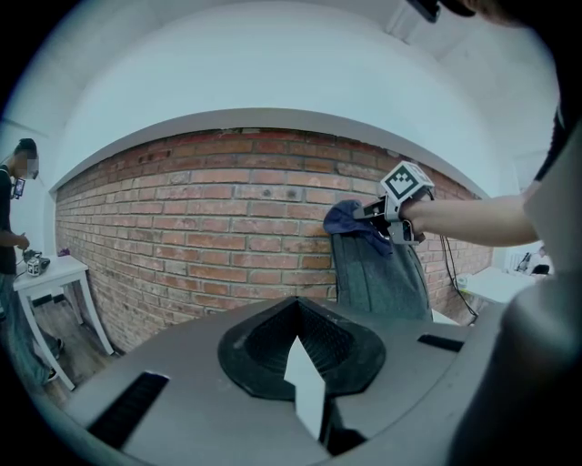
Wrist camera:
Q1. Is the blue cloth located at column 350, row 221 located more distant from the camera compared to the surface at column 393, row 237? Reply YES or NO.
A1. YES

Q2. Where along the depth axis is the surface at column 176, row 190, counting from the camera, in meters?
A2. 0.421m

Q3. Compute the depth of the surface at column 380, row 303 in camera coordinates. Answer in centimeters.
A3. 23.7cm

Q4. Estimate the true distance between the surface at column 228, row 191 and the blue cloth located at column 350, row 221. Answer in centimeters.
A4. 40.3cm

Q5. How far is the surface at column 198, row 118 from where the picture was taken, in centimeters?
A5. 31.2cm

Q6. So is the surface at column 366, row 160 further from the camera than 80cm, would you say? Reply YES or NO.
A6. NO

